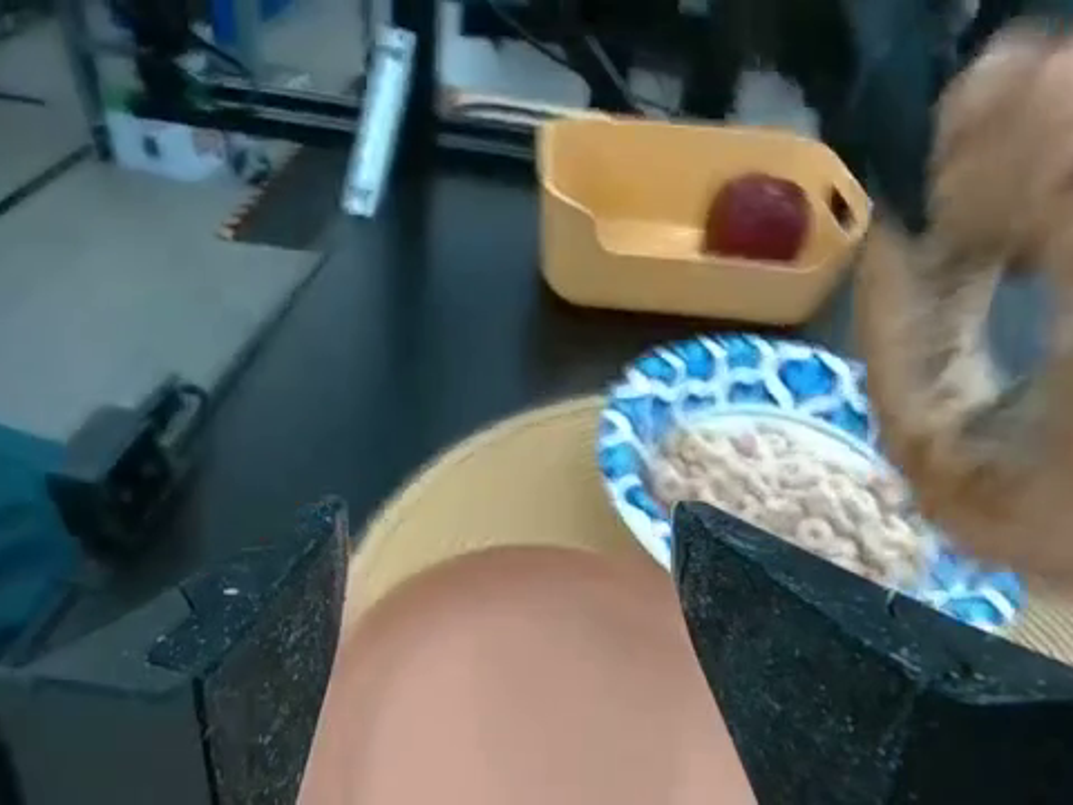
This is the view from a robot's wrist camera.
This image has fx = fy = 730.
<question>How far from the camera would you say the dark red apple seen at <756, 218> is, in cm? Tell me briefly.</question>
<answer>The camera is separated from the dark red apple seen at <756, 218> by 44.7 cm.</answer>
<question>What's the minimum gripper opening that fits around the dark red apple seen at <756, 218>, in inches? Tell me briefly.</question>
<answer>The width across the dark red apple seen at <756, 218> works out to 2.4 in.</answer>
